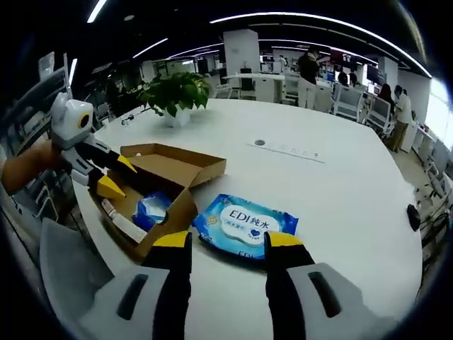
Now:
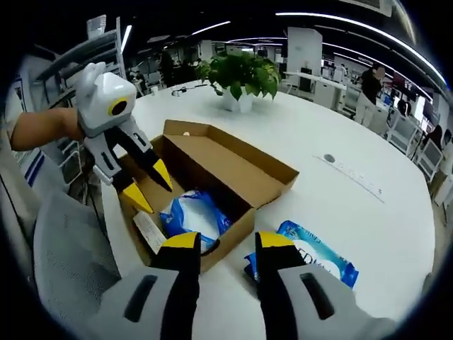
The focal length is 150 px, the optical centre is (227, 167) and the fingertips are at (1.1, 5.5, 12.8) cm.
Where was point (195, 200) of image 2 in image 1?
[152, 198]
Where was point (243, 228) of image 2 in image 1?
[184, 204]
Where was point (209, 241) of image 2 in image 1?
[162, 218]
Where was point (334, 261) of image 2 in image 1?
[268, 214]
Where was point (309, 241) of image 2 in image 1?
[241, 204]
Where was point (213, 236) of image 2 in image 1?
[163, 214]
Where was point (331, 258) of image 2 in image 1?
[265, 212]
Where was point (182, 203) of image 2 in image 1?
[144, 202]
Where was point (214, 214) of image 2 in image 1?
[166, 203]
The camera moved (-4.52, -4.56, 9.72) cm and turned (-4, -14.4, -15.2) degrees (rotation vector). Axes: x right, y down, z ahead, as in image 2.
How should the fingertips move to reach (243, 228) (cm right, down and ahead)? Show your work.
Match in image 1: (184, 204)
Lens distortion: small
Without the rotation = (184, 204) rotated by (4, 14.4, 15.2) degrees = (216, 185)
Parallax in y = 185 - 228 = -43 px
Pixels from centre = 185 - 167 = 18 px
Depth = (focal length × move down - pixels from centre × move ahead) / parallax = (150 × (-4.56) - 18 × 9.72) / (-43) = (-684 - 174.96) / (-43) = -858.96 / (-43) = 20.0 cm
Right of the camera ≈ 2.4 cm
Down from the camera ≈ 8.7 cm
From the fingertips = (right, down, depth) - fingertips = (2.4, 8.7, 20.0) - (1.1, 5.5, 12.8) = (1.3, 3.2, 7.2) cm
Between the fingers? no
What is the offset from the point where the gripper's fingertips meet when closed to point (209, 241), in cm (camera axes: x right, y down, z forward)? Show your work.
Match in image 1: (162, 218)
Lens distortion: noticeable, but triangulation still works here
Without the rotation = (162, 218) rotated by (4, 14.4, 15.2) degrees = (195, 191)
Parallax in y = 191 - 241 = -50 px
Pixels from centre = 191 - 167 = 24 px
Depth = (focal length × move down - pixels from centre × move ahead) / parallax = (150 × (-4.56) - 24 × 9.72) / (-50) = (-684 - 233.28) / (-50) = -917.28 / (-50) = 18.3 cm
Right of the camera ≈ -2.4 cm
Down from the camera ≈ 10.0 cm
From the fingertips = (right, down, depth) - fingertips = (-2.4, 10.0, 18.3) - (1.1, 5.5, 12.8) = (-3.5, 4.5, 5.5) cm
Between the fingers? no
